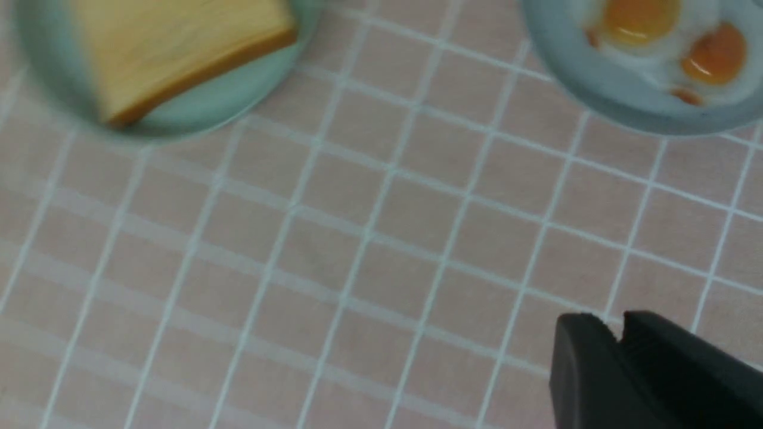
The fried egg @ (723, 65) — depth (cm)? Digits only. 31.5
